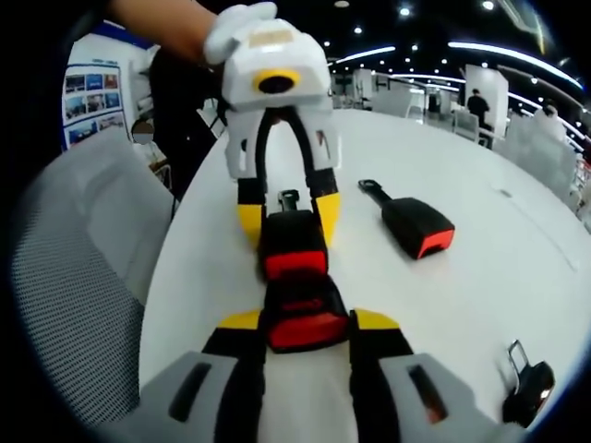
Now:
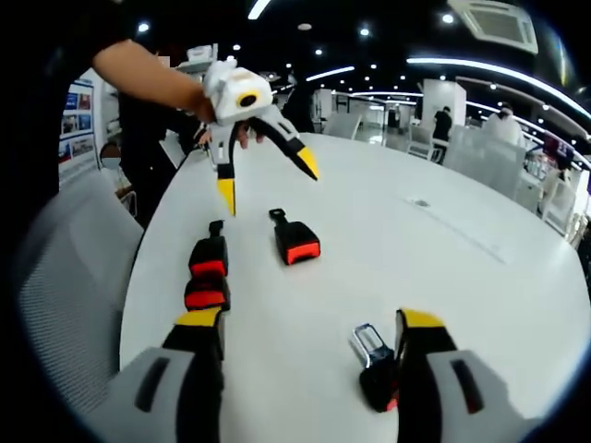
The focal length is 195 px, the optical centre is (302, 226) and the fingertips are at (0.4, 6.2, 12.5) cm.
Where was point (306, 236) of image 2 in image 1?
[437, 220]
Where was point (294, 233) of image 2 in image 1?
[421, 215]
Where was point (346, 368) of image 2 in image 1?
[493, 394]
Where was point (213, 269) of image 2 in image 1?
[311, 265]
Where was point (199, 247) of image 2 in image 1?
[272, 227]
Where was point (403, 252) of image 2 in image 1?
[513, 248]
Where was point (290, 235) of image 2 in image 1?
[418, 217]
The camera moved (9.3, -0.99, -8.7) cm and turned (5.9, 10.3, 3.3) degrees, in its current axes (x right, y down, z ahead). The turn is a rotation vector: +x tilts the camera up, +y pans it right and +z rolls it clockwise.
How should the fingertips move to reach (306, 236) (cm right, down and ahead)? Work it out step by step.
Match in image 1: (437, 220)
Lens distortion: too large to triangulate
Depth by eye: about 25.5 cm
Right of the camera = (x - centre x) * depth / focal length = (306 - 302) * 25.5 / 195 = 0.5 cm
Down from the camera = (y - centre y) * depth / focal length = (236 - 226) * 25.5 / 195 = 1.3 cm
Offset = (right, down, depth) - fingertips = (0.5, 1.3, 25.5) - (0.4, 6.2, 12.5) = (0.1, -4.9, 13.0) cm
Is that point where the fingertips would close? no
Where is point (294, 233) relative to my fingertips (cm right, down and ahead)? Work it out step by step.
Match in image 1: (421, 215)
Lens distortion: too large to triangulate
Depth by eye: about 26.4 cm
Right of the camera = (x - centre x) * depth / focal length = (294 - 302) * 26.4 / 195 = -1.1 cm
Down from the camera = (y - centre y) * depth / focal length = (233 - 226) * 26.4 / 195 = 0.9 cm
Offset = (right, down, depth) - fingertips = (-1.1, 0.9, 26.4) - (0.4, 6.2, 12.5) = (-1.5, -5.3, 13.9) cm
Is that point where the fingertips would close? no
